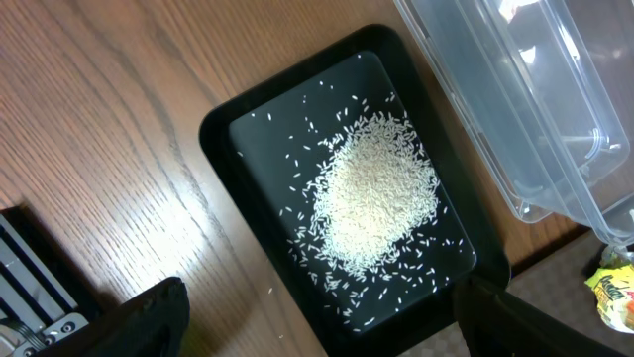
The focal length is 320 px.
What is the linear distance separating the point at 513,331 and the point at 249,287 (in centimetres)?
28.3

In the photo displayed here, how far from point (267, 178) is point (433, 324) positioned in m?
0.223

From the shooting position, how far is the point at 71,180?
0.291 meters

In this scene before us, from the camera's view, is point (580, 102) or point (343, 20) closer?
point (343, 20)

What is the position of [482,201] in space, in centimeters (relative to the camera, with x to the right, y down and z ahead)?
(16.7, 2.3, 32.8)

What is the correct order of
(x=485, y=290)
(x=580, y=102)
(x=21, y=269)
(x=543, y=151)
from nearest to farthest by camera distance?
(x=485, y=290) < (x=543, y=151) < (x=21, y=269) < (x=580, y=102)

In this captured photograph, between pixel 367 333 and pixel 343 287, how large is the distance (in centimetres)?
5.8

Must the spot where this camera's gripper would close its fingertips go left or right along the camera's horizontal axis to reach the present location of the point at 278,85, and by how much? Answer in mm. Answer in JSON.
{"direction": "left", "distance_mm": 34}

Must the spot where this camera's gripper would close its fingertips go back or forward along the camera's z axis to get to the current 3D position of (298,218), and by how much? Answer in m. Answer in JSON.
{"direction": "forward", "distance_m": 0.215}

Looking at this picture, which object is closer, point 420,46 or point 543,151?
point 543,151

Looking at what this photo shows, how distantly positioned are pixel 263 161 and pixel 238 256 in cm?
9.6

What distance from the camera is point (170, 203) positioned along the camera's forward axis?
0.301 meters

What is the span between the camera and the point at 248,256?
1.028ft

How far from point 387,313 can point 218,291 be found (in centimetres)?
17.3

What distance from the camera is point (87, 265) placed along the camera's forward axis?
0.301 m

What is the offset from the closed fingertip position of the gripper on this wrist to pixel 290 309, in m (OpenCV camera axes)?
(-0.028, 0.098, 0.228)

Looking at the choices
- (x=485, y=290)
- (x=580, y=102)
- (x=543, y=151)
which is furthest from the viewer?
(x=580, y=102)

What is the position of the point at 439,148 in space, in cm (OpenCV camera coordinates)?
(11.3, -2.9, 30.4)

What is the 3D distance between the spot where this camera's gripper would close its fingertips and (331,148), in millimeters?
219

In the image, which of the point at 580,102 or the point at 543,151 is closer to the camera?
the point at 543,151

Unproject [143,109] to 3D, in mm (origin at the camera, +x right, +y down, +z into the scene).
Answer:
(-159, -63, 289)

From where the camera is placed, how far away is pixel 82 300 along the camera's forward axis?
29.0 centimetres

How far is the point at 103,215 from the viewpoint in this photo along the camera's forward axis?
0.297 meters

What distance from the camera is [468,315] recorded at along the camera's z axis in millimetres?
86

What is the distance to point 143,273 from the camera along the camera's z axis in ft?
1.004

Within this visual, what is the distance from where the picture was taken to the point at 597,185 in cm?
33.5

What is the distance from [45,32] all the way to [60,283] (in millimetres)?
219
